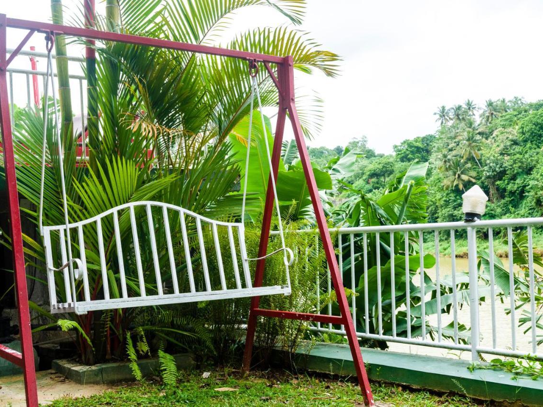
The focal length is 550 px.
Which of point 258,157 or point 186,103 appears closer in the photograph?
point 186,103

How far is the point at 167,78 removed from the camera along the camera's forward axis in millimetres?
3971

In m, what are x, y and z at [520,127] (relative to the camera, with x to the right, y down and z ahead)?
(16.33, -4.97, 35.60)

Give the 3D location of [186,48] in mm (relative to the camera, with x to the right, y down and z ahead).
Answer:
(-477, -870, 3076)

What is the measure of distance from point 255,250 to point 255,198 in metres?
0.71

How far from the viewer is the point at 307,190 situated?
4.91 m

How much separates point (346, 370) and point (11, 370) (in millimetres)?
2424

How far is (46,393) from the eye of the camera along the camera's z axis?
11.0 feet

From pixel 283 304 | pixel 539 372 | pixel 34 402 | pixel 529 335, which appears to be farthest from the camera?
pixel 529 335

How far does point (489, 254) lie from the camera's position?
3141mm

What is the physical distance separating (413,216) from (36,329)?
12.4 ft

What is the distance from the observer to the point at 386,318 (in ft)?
15.2

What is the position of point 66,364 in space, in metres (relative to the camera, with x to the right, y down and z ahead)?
(-1.42, 1.12, 3.82)

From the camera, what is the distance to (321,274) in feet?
13.0

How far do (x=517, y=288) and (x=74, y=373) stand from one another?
3.23 m

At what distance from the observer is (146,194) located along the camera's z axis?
3499 millimetres

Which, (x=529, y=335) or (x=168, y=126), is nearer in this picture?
(x=168, y=126)

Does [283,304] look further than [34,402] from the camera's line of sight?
Yes

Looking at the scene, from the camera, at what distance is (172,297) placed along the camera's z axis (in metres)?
2.69

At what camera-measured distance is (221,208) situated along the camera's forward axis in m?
4.06

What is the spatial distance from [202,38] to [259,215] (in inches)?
59.7

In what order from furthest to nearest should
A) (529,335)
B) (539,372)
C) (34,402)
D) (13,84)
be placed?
(529,335)
(13,84)
(539,372)
(34,402)

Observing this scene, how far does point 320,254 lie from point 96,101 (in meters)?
1.92
